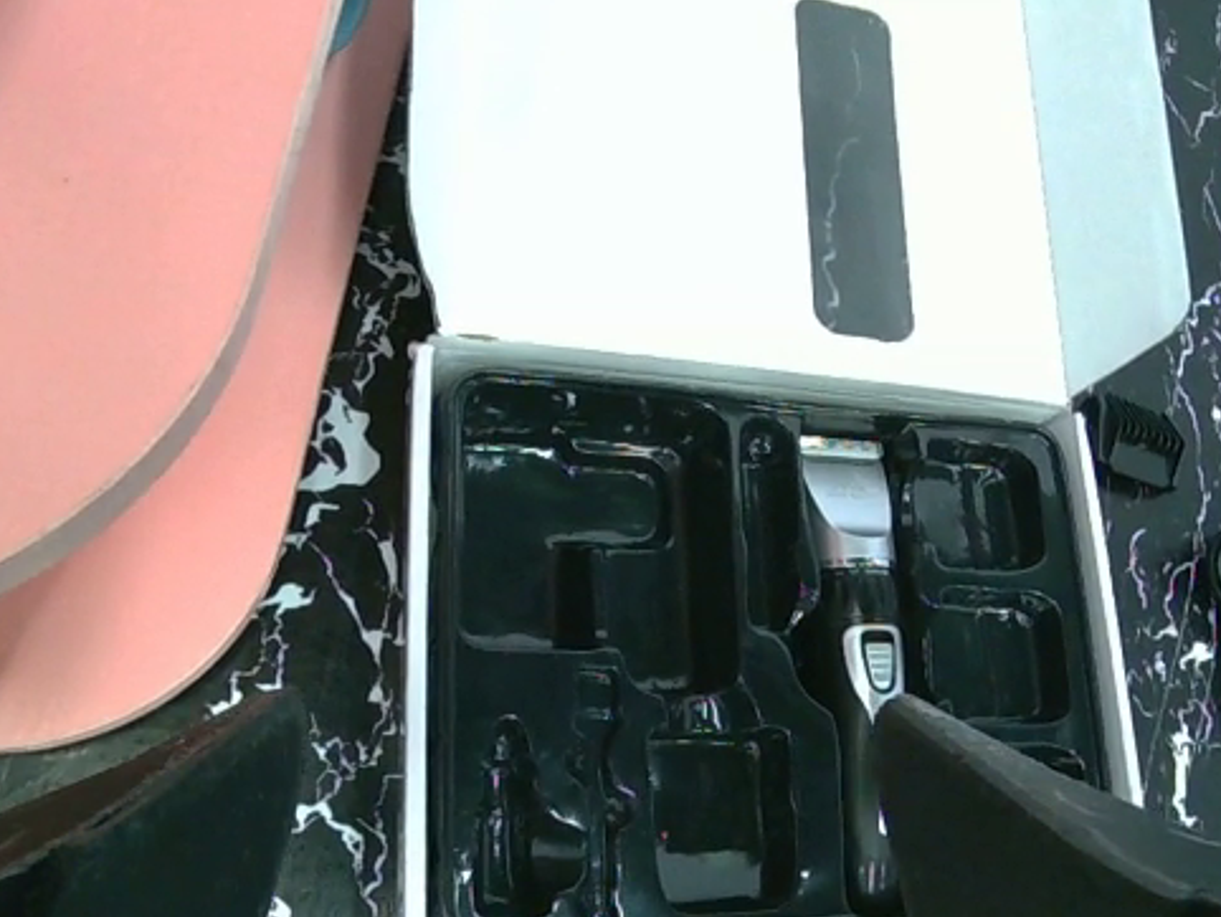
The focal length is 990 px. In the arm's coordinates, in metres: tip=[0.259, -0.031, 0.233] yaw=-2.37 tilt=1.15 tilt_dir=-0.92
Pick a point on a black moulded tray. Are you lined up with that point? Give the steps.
Black moulded tray: at (637, 786)
Where the gripper would land if lowered straight down: (441, 786)
Gap right in the image ≈ 0.066 m
Gap up in the image ≈ 0.002 m
Image right, in the arm's axes = (cos(yaw), sin(yaw)) = (cos(-2.37), sin(-2.37)) = (-0.717, -0.697)
Image up, in the arm's axes = (-sin(yaw), cos(yaw)) = (0.697, -0.717)
Move = gap right · image right + gap up · image up = 0.066 · (-0.717, -0.697) + 0.002 · (0.697, -0.717) = (-0.046, -0.047) m
Target = tip + move = (0.259, -0.031) + (-0.046, -0.047) = (0.213, -0.078) m
Distance to move = √((-0.046)² + (-0.047)²) = 0.066 m
Lined up (within 0.02 m)? 0.066 ≥ 0.02, so no
